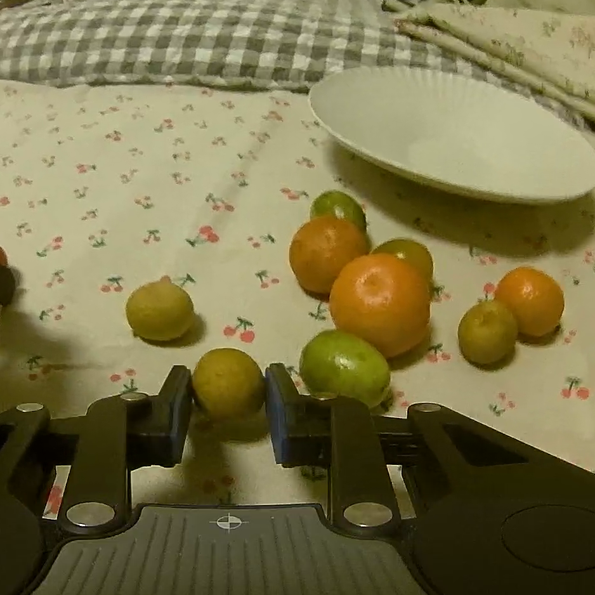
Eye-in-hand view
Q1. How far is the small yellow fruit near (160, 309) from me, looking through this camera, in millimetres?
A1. 192 mm or so.

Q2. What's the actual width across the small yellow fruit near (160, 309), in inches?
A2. 1.1 in

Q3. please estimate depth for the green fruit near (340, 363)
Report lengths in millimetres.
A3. Depth: 162 mm.

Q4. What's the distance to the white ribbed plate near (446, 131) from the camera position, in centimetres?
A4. Looks like 34.2 cm.

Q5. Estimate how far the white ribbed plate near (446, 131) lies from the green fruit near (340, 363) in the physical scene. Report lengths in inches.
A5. Roughly 10.4 in in a straight line.

